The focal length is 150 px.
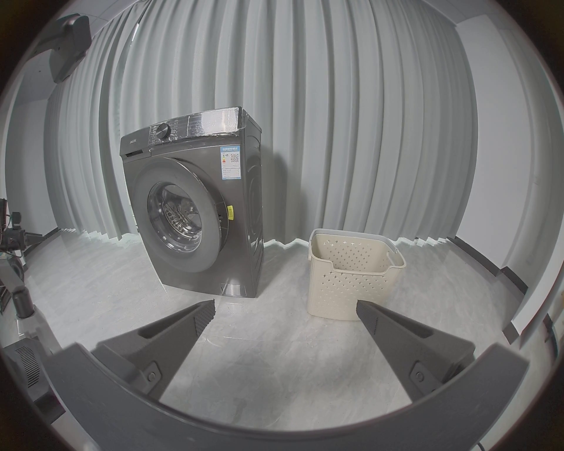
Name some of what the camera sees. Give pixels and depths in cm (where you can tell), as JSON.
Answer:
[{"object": "wall", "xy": [500, 176]}, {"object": "basket", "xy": [352, 273], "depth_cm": 50.6}]

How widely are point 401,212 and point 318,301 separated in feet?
3.669

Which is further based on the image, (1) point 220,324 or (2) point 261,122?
(2) point 261,122

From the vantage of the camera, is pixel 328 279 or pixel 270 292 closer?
pixel 328 279

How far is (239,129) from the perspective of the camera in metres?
0.421

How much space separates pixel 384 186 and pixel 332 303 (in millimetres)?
983

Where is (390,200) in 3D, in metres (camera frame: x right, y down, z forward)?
(0.886, -0.208, 1.089)

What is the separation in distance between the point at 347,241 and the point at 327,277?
0.265 meters

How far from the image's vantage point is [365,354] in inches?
17.99

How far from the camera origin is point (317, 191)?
42.96 inches

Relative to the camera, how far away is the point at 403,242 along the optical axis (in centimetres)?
127.3

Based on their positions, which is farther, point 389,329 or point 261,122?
point 261,122

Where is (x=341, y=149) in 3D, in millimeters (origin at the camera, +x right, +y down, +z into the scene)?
(408, -529, 959)

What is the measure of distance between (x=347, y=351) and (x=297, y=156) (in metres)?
1.135

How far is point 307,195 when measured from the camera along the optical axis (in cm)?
112.8

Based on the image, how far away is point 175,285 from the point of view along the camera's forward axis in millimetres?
740

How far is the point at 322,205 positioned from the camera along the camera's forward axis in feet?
3.756

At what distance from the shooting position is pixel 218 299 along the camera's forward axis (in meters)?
0.732
